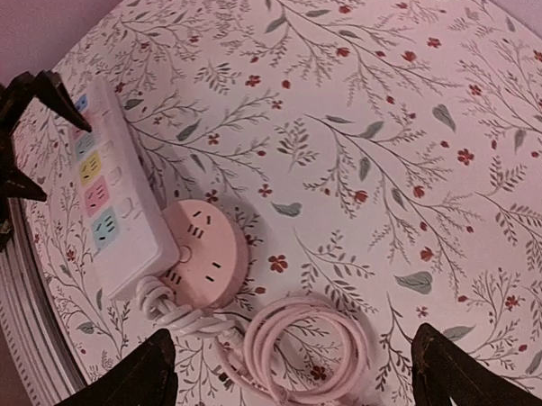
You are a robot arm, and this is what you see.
Relative to my gripper, is the pink round socket @ (207, 280) on the left or the right? -> Left.
Report the distance the pink round socket @ (207, 280) lies ahead of the fingertips along the gripper's heading. No need to be exact. -> ~5 inches.
